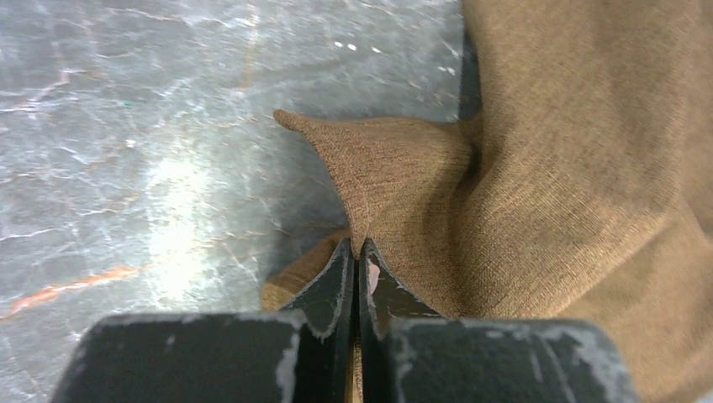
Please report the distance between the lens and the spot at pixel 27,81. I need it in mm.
160 mm
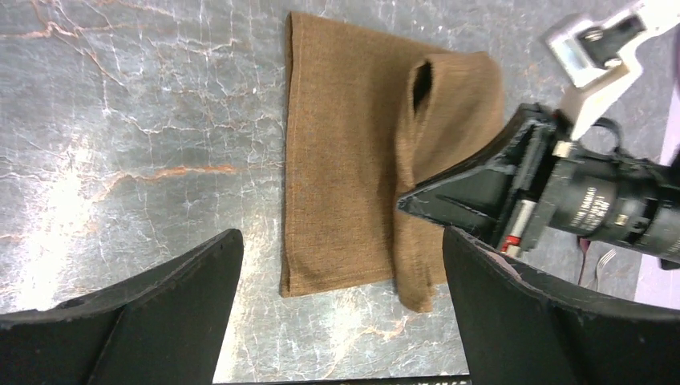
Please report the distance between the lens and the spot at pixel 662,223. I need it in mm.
210 mm
